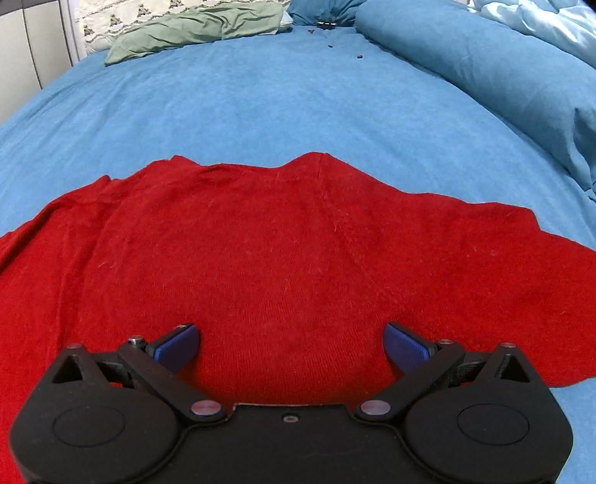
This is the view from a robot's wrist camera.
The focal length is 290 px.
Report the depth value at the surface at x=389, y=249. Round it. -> 16 centimetres
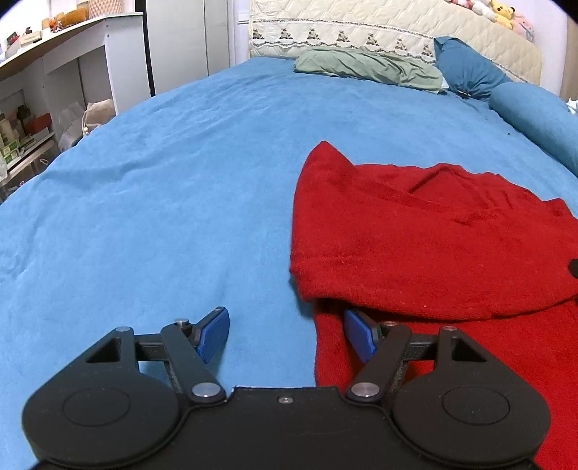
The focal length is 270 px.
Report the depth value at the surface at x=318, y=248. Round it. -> 16 centimetres
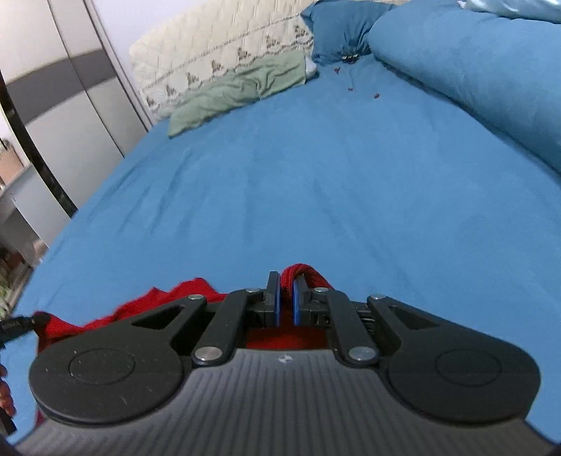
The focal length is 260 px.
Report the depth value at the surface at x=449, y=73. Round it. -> 33 centimetres
